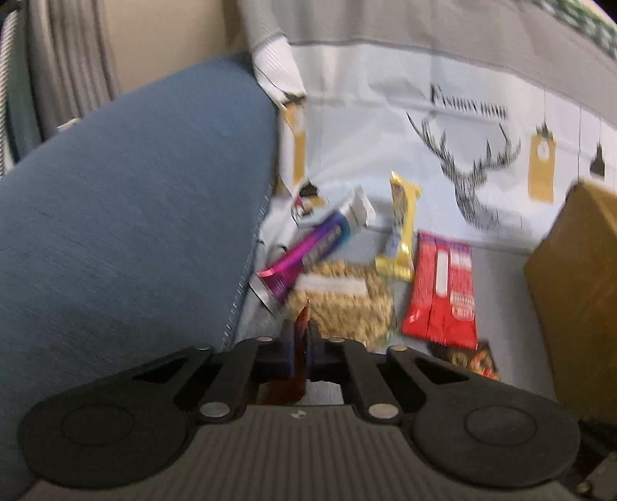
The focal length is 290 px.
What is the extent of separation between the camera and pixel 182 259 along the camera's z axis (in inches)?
4.73

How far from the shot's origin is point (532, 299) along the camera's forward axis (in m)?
0.23

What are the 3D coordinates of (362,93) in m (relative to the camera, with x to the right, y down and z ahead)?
(0.085, -0.225, 0.340)

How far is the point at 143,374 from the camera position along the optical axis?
7.0 cm

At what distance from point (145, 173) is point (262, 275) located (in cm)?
13.0

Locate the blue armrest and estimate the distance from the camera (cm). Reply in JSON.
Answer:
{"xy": [135, 193], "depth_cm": 11.0}

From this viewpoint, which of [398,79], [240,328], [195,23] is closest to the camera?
[240,328]

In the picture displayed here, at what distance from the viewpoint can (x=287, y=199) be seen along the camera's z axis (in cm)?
31.4

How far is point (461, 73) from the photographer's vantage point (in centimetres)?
30.1

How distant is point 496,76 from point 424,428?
1.538 ft

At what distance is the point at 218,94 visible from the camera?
8.34 inches

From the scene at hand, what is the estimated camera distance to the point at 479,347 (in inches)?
7.28

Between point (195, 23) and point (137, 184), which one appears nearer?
point (137, 184)

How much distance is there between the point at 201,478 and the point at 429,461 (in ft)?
0.14

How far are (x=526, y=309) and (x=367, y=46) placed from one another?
0.38 meters

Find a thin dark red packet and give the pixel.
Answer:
(301, 323)

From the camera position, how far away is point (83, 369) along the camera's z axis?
0.07 meters

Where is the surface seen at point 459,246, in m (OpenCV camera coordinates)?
(0.169, -0.012, 0.272)

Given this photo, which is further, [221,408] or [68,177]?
[68,177]
